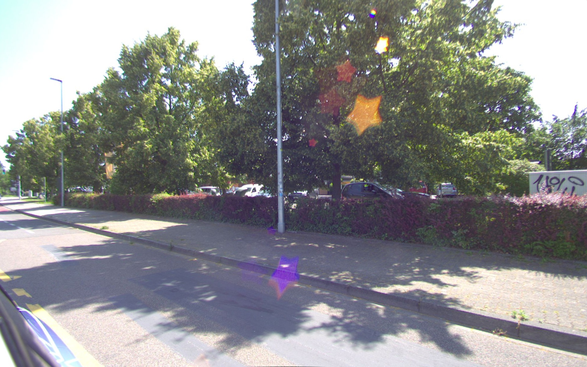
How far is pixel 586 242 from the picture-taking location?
17.1 feet

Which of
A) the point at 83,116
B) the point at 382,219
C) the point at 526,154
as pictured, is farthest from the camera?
the point at 83,116

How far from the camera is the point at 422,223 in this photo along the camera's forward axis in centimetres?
681

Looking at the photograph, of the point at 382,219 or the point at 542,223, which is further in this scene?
the point at 382,219

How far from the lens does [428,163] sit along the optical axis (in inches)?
353

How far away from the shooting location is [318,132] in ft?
30.2

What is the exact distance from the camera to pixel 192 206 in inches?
493

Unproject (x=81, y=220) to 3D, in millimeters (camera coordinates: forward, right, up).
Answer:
(14495, -9841, -1771)

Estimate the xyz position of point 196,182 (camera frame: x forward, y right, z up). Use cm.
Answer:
(1735, -527, -1)

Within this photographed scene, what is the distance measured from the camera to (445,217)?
6.52 meters

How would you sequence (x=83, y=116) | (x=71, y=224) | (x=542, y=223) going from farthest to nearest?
1. (x=83, y=116)
2. (x=71, y=224)
3. (x=542, y=223)

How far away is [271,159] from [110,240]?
5713 millimetres

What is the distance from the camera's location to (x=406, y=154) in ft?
23.7

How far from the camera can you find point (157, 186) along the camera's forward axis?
62.8ft

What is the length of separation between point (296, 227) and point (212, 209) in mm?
4169

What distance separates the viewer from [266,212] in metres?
9.90

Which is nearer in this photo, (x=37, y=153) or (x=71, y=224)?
(x=71, y=224)

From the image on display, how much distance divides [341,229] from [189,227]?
548 centimetres

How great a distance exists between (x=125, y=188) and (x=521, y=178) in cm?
2201

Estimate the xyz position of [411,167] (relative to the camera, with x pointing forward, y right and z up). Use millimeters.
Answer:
(7268, 2931, 341)

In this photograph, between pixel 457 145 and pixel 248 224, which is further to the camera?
pixel 248 224

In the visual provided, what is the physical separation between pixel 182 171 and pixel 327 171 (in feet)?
31.6

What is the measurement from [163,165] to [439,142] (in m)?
16.4
